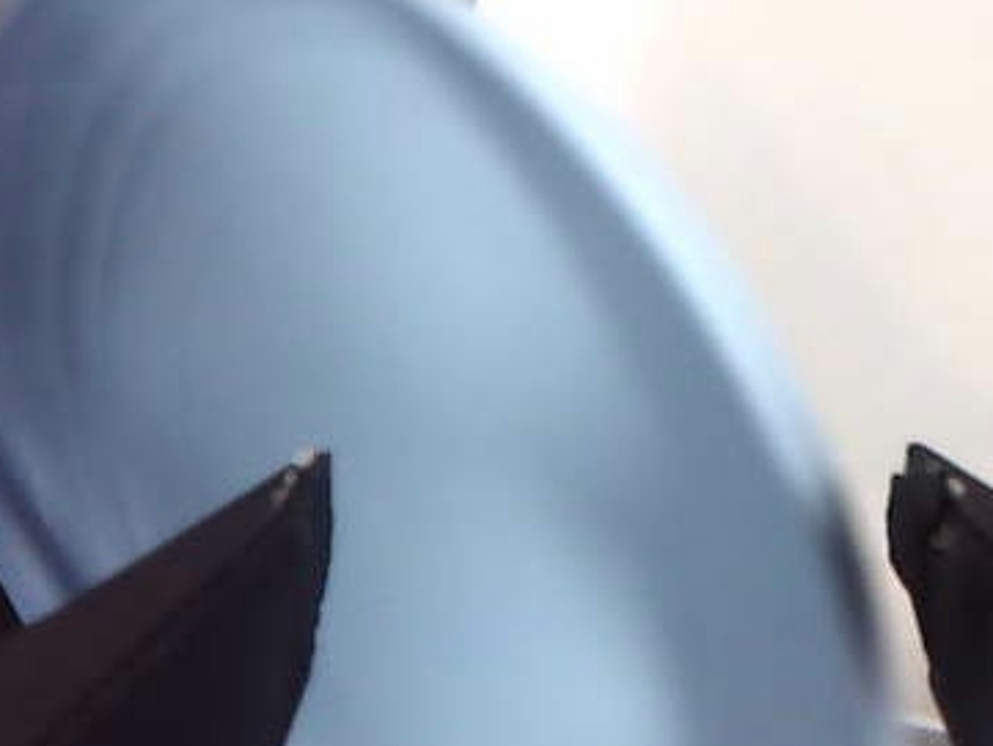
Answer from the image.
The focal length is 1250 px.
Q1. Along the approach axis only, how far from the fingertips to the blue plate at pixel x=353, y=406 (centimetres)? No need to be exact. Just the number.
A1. 7

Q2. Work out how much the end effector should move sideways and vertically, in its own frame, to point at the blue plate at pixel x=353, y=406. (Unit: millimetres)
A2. left: 44, down: 27

